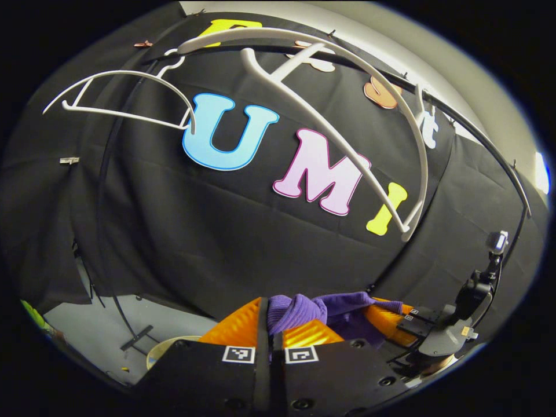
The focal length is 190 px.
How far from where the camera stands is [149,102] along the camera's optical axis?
0.464 metres

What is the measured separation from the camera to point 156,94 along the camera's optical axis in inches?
18.06

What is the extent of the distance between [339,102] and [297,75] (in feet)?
0.685

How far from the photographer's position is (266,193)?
63.2 centimetres

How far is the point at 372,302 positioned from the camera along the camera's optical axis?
0.141 metres

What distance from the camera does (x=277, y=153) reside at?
60.1 cm

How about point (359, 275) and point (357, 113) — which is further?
point (359, 275)

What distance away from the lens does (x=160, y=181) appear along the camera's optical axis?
56.5cm

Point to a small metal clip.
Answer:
(69, 160)

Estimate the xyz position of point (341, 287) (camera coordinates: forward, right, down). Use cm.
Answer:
(80.1, 32.1, 44.1)

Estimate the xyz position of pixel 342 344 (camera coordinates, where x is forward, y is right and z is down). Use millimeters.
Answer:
(63, 33, 75)

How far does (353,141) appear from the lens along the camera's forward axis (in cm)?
65.4

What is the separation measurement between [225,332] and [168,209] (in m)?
0.647

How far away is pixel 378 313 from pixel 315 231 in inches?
22.69

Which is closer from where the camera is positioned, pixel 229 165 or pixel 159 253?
pixel 229 165

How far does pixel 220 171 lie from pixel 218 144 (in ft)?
0.342

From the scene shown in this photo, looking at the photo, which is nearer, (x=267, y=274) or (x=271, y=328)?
(x=271, y=328)

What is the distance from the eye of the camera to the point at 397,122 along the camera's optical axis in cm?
64.3
